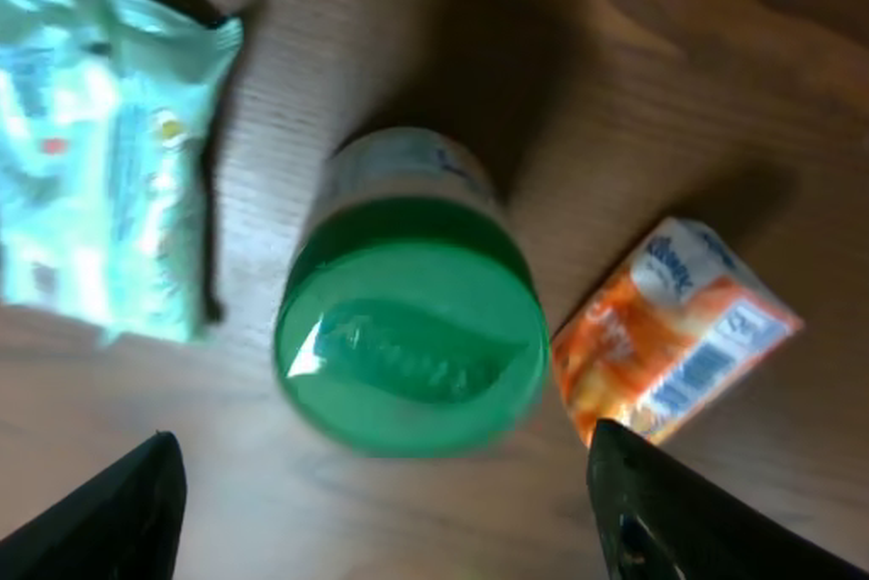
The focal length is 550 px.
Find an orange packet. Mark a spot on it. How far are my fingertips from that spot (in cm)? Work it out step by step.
Where the fingertips would meet: pixel (373, 474), depth ≈ 9.5 cm
Orange packet: pixel (681, 323), depth ≈ 16.7 cm
Ahead = object depth - fingertip depth = 16.7 - 9.5 = 7.2 cm
Right of the fingertips ≈ 9.4 cm
Down from the fingertips ≈ -1.9 cm
Total distance = sqrt(ahead^2 + right^2 + down^2) = sqrt(7.2^2 + 9.4^2 + (-1.9)^2) = 12.0 cm
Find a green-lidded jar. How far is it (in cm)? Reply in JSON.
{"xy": [410, 334], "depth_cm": 12.5}
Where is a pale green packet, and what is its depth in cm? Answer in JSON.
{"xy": [99, 72], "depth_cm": 15.9}
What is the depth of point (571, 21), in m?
0.168
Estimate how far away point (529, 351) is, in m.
0.129
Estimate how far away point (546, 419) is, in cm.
25.4
